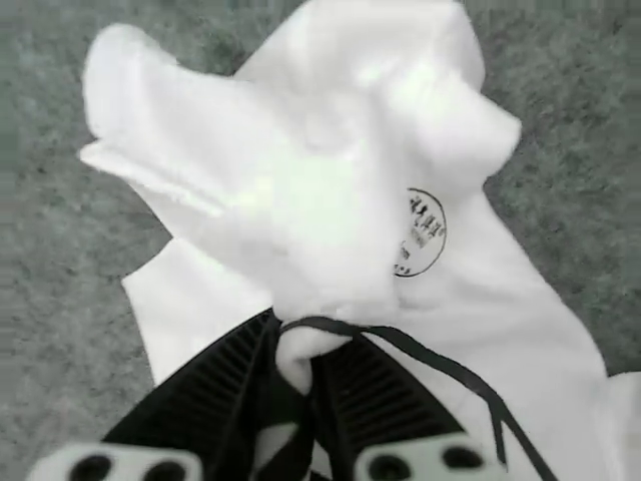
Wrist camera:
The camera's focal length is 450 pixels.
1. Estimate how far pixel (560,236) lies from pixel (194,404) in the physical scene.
11.7 cm
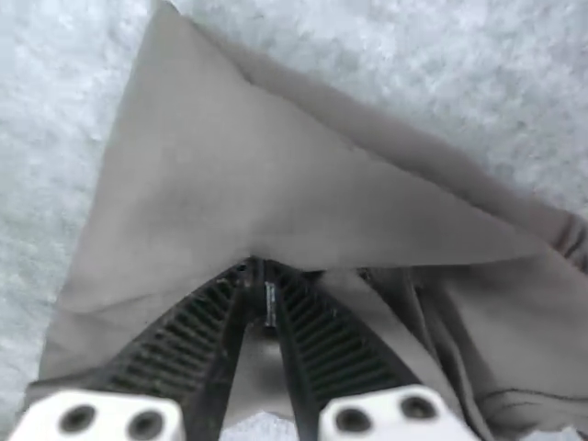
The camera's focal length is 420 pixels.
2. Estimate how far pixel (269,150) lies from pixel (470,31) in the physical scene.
5.8 cm
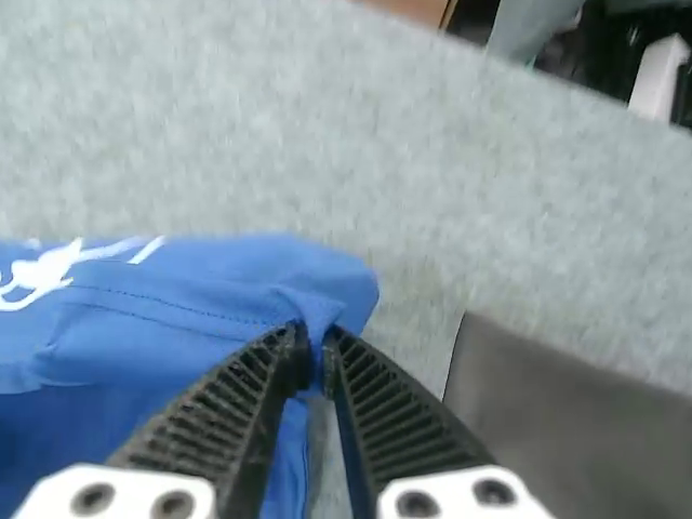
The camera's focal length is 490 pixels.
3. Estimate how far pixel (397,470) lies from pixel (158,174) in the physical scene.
25.3 cm
